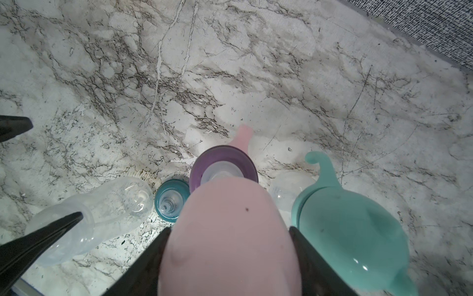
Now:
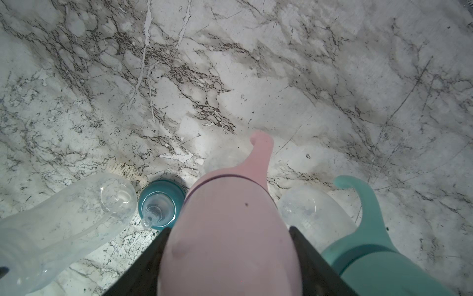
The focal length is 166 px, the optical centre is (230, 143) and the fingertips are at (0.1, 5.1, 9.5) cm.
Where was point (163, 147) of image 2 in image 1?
[173, 154]
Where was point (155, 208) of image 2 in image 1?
[169, 199]
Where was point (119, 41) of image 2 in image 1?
[138, 78]
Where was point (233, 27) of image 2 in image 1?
[221, 60]
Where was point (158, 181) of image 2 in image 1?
[169, 180]
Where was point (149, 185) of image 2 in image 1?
[162, 185]
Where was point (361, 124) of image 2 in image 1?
[328, 119]
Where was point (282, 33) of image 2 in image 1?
[257, 61]
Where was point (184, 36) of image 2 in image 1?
[185, 70]
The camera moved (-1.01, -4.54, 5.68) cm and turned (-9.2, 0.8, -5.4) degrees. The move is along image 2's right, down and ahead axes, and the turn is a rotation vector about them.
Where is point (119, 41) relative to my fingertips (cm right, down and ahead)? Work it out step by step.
Same point in image 1: (138, 78)
Lens distortion: small
With the camera's turn undone = (138, 78) rotated by (9.2, -0.8, 5.4) degrees = (135, 35)
Disparity in x = 135 - 119 = 16 px
Pixels from centre = 135 - 230 = -95 px
Depth = (focal length · move right - pixels from centre · move ahead) / disparity = (166 · (-1.01) - (-95) · 5.68) / 16 = (-167.66 - (-539.6)) / 16 = 371.94 / 16 = 23.2 cm
Right of the camera ≈ -15.5 cm
Down from the camera ≈ -13.3 cm
From the fingertips = (right, down, depth) - fingertips = (-15.5, -13.3, 23.2) - (0.1, 5.1, 9.5) = (-15.6, -18.4, 13.7) cm
Is that point where the fingertips would close? no
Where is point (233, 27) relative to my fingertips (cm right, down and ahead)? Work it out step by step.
Same point in image 1: (221, 60)
Lens distortion: small
With the camera's turn undone = (221, 60) rotated by (9.2, -0.8, 5.4) degrees = (228, 23)
Disparity in x = 228 - 233 = -5 px, too small to triangulate
Depth by eye ≈ 22.7 cm
Right of the camera ≈ 0.5 cm
Down from the camera ≈ -14.8 cm
From the fingertips = (right, down, depth) - fingertips = (0.5, -14.8, 22.7) - (0.1, 5.1, 9.5) = (0.4, -19.9, 13.2) cm
Is that point where the fingertips would close? no
